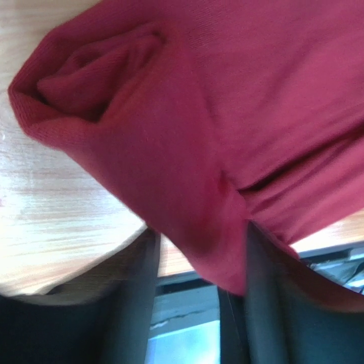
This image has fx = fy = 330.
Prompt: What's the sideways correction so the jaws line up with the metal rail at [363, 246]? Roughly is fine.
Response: About 19 cm right.

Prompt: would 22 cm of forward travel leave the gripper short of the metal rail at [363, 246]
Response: Nope.

